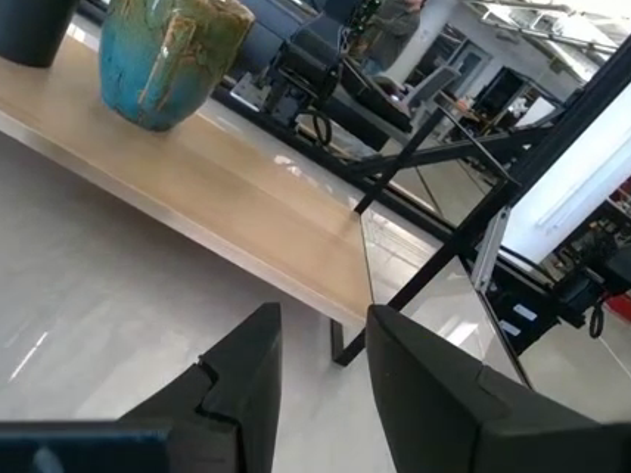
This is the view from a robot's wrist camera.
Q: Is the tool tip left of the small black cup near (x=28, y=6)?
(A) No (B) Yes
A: A
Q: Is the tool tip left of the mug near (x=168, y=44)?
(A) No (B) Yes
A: A
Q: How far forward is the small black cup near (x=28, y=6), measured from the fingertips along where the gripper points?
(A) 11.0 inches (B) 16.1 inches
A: A
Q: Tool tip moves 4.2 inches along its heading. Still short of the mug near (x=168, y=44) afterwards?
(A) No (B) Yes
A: B
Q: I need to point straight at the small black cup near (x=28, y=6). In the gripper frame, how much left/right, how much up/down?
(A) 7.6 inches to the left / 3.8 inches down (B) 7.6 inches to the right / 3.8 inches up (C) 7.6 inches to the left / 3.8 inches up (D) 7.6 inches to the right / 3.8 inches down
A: C
